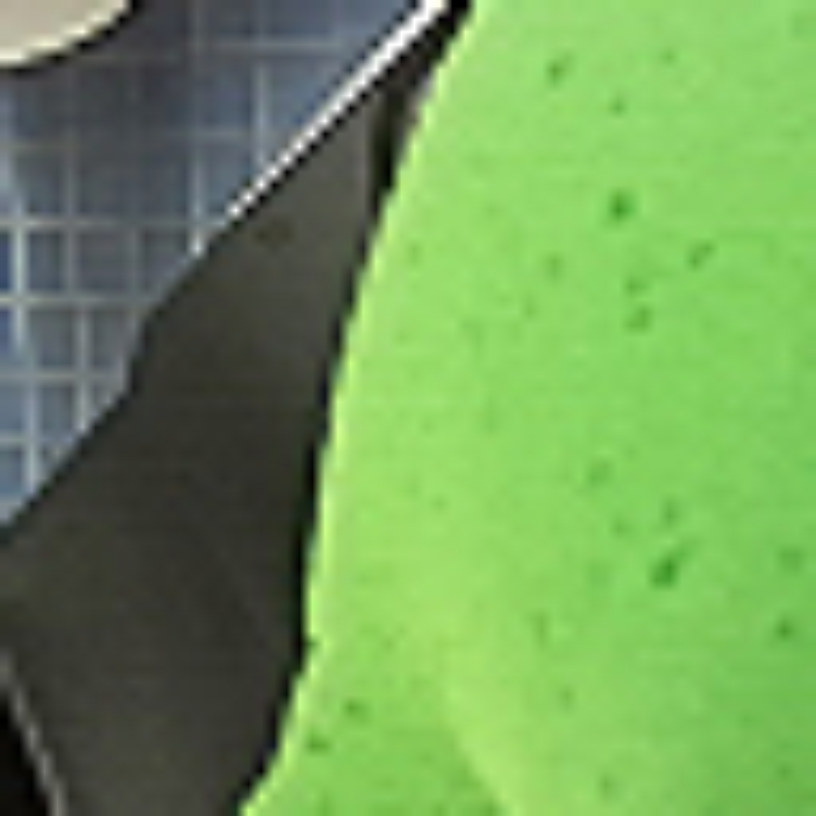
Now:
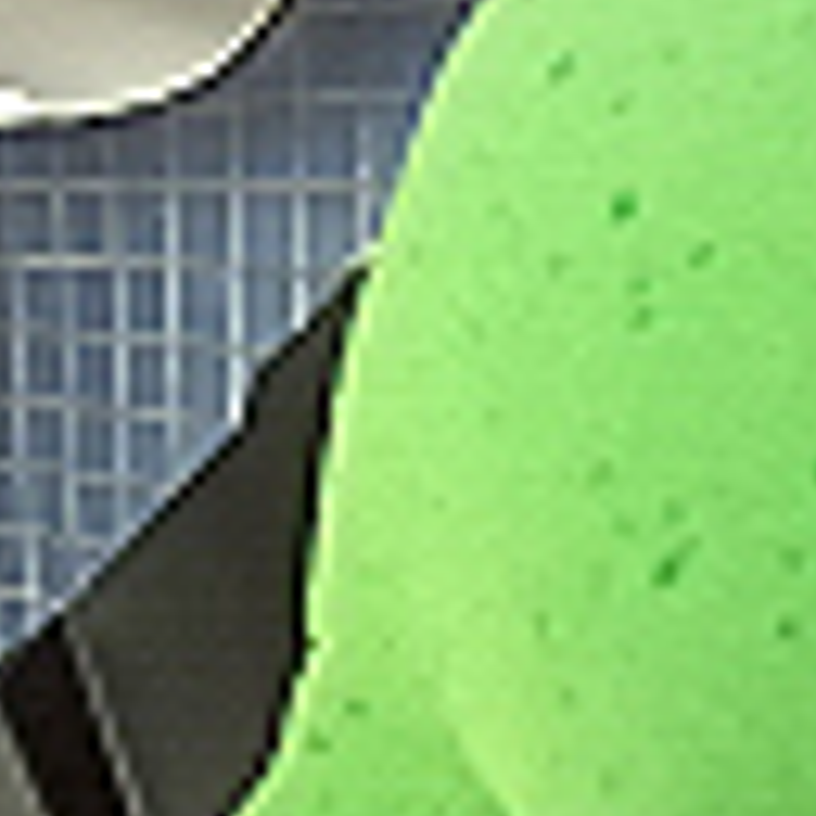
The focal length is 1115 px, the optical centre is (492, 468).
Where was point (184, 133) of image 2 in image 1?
[82, 87]
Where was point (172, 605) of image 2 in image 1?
[72, 563]
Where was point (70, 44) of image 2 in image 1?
out of view
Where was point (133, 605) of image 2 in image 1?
[34, 565]
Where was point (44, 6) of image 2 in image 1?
out of view
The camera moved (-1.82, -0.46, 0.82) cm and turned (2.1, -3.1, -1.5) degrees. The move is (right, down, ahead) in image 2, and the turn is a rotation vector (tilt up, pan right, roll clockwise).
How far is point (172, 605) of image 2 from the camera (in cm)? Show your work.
Match in image 1: (72, 563)
Lens distortion: small
Corrected for the turn = (72, 563) rotated by (-2.1, 3.1, 1.5) degrees = (135, 592)
Parallax in x = 135 - 172 = -37 px
Pixels from centre = 135 - 492 = -357 px
Depth = (focal length * move right - pixels from centre * move ahead) / parallax = (1115 * (-1.82) - (-357) * 0.82) / (-37) = (-2029.3 - (-292.74)) / (-37) = -1736.56 / (-37) = 46.9 cm
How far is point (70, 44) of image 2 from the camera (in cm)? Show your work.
Match in image 1: out of view, so can't triangulate
Depth ≈ 63.5 cm
